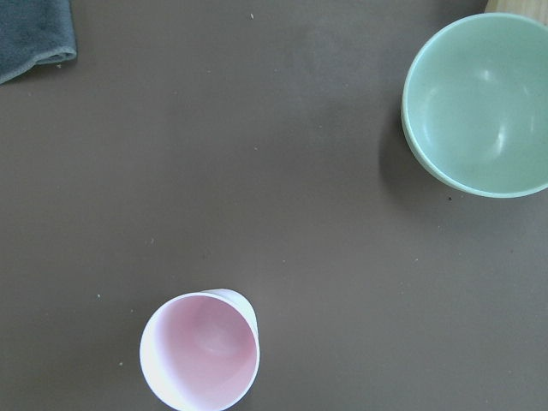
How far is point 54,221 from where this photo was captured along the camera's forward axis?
13.65 inches

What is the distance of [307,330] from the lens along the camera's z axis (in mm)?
329

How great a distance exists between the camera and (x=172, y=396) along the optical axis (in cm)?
25.7

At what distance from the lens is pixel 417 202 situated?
0.332 m

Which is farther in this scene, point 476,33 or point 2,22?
point 2,22

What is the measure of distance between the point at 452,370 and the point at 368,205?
0.149 meters

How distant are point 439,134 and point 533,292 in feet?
0.490

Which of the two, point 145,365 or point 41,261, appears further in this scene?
point 41,261

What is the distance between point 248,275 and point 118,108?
18.7 centimetres

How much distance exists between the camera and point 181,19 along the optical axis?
0.355m

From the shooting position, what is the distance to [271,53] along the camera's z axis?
348 mm

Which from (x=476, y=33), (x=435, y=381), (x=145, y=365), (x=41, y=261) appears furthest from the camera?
(x=41, y=261)

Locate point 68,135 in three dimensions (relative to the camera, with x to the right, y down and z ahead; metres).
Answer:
(-0.183, -0.061, 0.352)

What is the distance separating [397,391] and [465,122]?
229 millimetres

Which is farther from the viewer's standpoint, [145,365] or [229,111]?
[229,111]

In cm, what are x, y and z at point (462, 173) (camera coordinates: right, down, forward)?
(15.3, -2.5, 32.3)

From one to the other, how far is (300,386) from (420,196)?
0.187 meters

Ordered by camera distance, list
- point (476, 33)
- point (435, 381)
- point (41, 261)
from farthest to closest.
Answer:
point (41, 261), point (435, 381), point (476, 33)

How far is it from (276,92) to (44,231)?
237 millimetres

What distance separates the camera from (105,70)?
35.5 cm

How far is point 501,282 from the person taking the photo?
1.063ft

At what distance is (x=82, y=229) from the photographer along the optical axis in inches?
13.58

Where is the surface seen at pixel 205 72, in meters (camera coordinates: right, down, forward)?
(-0.061, -0.117, 0.350)
